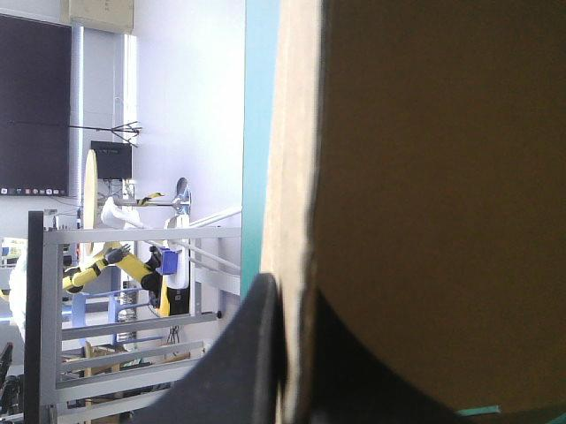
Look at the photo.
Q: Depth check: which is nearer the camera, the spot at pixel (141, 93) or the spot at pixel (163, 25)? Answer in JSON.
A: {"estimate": "spot at pixel (163, 25)"}
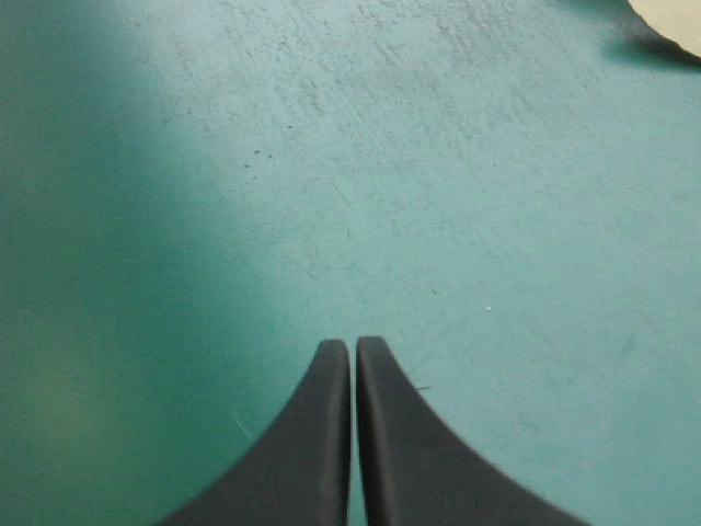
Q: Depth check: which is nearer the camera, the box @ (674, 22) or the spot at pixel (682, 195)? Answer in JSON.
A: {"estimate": "spot at pixel (682, 195)"}
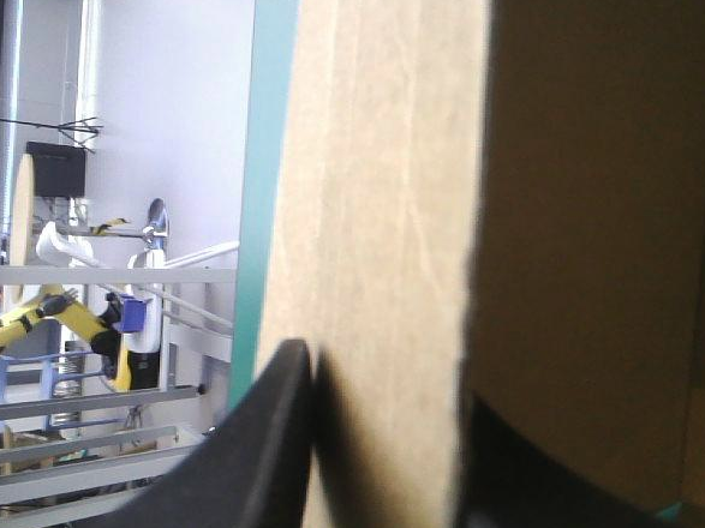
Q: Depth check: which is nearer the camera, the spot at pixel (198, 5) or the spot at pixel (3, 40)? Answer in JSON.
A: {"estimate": "spot at pixel (198, 5)"}
